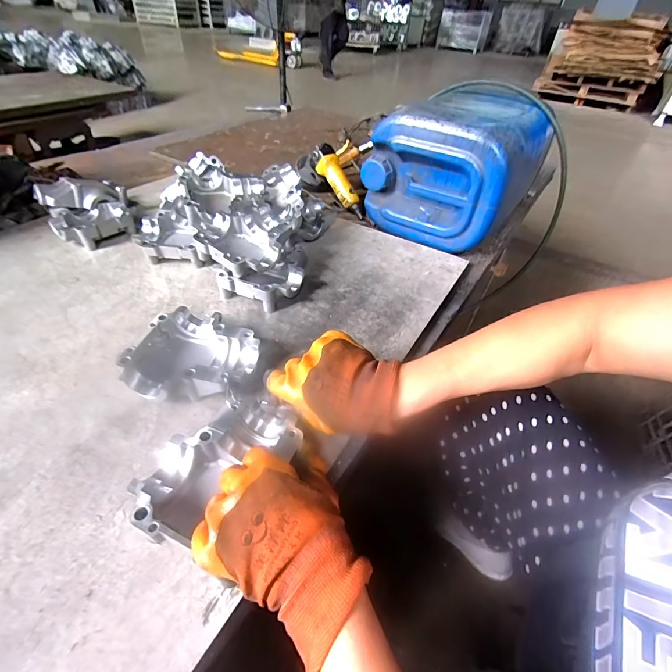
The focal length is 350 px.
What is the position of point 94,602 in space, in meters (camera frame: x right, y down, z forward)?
(-0.193, 0.212, 0.281)

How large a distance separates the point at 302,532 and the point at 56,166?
1.025 m

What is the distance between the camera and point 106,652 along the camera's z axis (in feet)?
0.854

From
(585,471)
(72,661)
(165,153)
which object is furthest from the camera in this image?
(165,153)

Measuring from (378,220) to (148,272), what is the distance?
1.584 ft

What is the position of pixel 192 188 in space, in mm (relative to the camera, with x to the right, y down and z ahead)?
(-270, -276, 660)

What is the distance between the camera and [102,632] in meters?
0.268

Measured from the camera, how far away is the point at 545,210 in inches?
71.41

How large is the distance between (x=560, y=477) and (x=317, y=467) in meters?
0.295

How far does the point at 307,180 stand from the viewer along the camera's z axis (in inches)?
34.69

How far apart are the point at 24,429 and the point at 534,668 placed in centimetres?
54.1

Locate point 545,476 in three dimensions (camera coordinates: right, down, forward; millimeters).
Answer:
(248, 166, 416)

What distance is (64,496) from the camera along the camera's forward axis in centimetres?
33.8

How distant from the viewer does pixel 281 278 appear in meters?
0.606

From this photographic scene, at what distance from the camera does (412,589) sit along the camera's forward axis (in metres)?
0.664

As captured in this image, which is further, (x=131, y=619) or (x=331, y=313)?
(x=331, y=313)

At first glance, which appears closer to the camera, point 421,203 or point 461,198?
point 461,198

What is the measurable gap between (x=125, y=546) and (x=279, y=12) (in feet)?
7.695

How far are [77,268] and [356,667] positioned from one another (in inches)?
27.12

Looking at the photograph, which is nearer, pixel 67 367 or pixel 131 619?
pixel 131 619

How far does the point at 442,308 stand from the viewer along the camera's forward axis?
59.9 centimetres

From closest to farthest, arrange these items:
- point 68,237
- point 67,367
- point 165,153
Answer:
point 67,367 < point 68,237 < point 165,153

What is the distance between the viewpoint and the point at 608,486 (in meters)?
0.403
